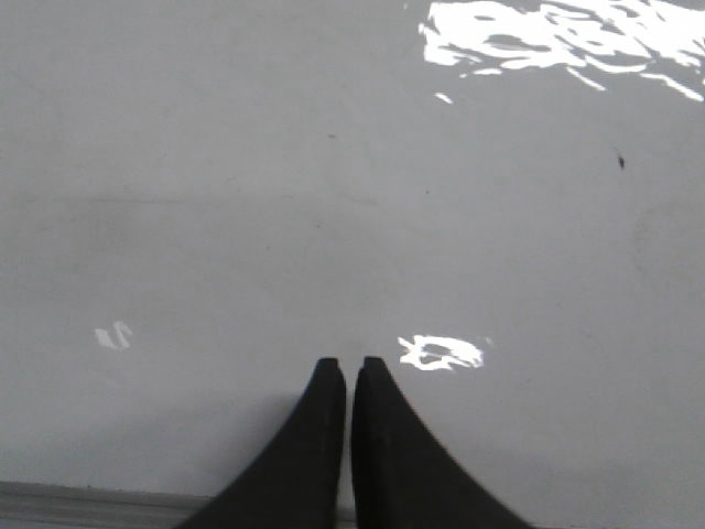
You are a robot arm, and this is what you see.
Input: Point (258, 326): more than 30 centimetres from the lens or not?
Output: no
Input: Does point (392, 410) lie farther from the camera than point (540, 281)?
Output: no
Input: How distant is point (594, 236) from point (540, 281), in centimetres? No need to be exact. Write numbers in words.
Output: two centimetres
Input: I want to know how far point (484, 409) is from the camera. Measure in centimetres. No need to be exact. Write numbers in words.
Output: fourteen centimetres
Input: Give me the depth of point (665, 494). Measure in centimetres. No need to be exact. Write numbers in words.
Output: fourteen centimetres
